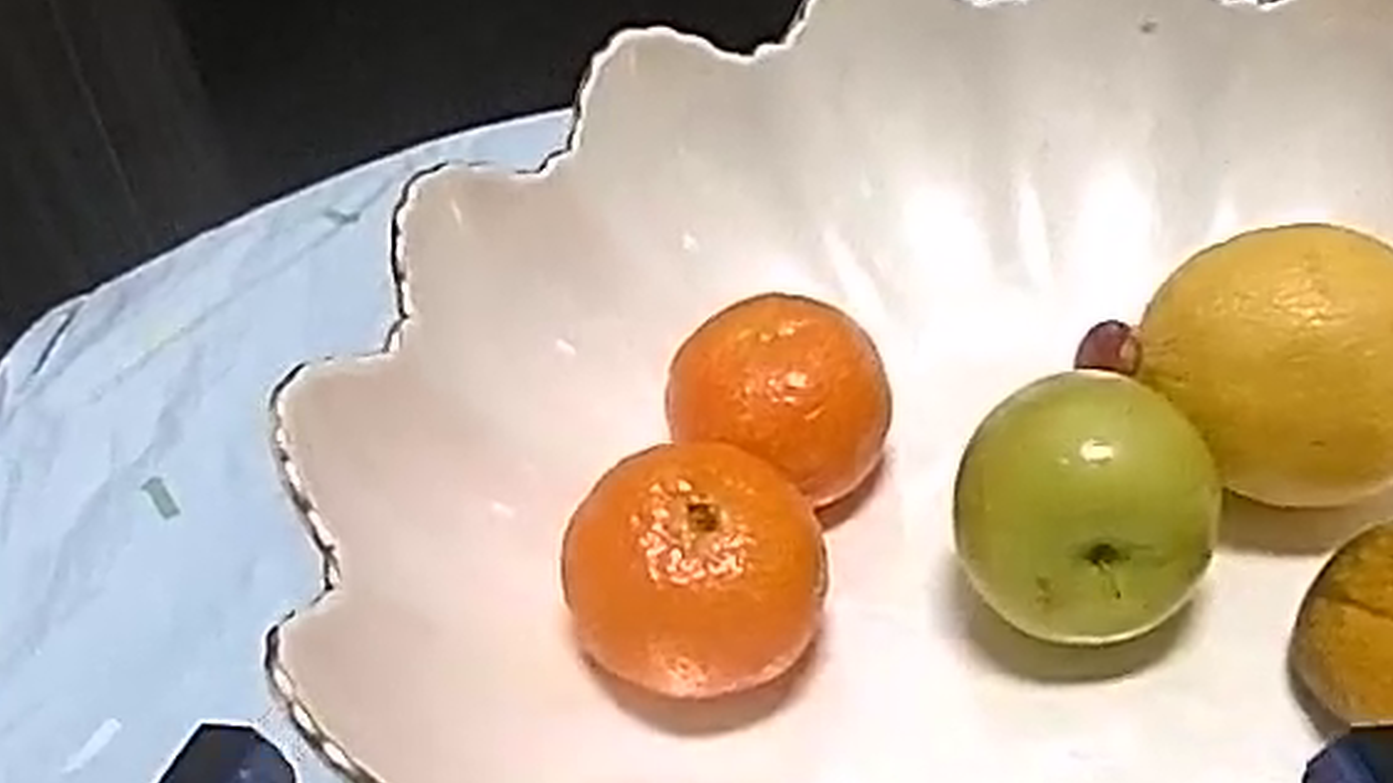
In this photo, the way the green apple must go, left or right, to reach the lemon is right.
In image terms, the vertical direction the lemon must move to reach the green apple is down.
